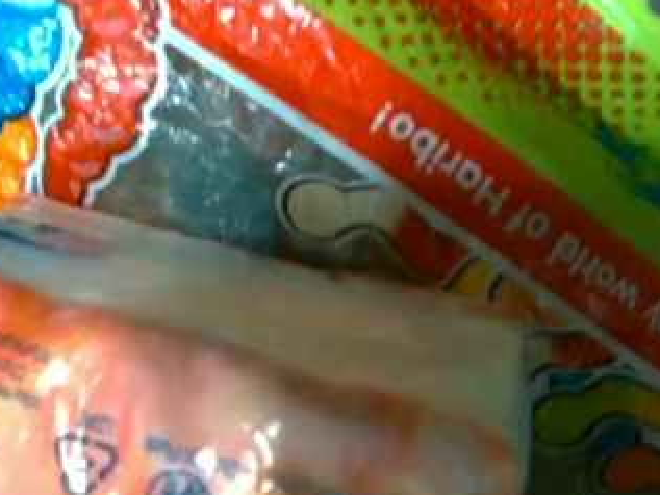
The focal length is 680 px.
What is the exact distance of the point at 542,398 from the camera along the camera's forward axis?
0.232 ft

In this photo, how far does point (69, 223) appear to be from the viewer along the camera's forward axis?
0.231 feet

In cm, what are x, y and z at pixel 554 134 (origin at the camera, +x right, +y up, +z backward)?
(2.3, 1.1, -6.9)

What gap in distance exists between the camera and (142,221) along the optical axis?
7.4 cm

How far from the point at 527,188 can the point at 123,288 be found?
40mm

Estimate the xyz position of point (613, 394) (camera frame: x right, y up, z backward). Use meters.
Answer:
(0.030, -0.016, -0.072)

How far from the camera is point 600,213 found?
69 millimetres

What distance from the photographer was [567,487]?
0.074m

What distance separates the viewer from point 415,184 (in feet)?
0.219

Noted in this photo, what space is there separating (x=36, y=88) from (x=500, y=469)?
5.8cm

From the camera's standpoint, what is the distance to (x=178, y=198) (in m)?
0.072

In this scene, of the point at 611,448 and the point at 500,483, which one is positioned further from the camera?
the point at 611,448

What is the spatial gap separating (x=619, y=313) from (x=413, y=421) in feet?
0.108

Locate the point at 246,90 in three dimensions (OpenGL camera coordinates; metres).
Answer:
(-0.008, 0.015, -0.066)

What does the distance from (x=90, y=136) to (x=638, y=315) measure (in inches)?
2.36

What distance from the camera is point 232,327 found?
5.5 centimetres

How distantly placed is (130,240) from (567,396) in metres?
0.048

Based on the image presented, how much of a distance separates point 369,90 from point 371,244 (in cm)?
1.5

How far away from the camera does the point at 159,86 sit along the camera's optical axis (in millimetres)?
67

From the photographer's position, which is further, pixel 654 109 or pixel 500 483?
pixel 654 109

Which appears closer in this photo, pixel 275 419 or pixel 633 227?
pixel 275 419
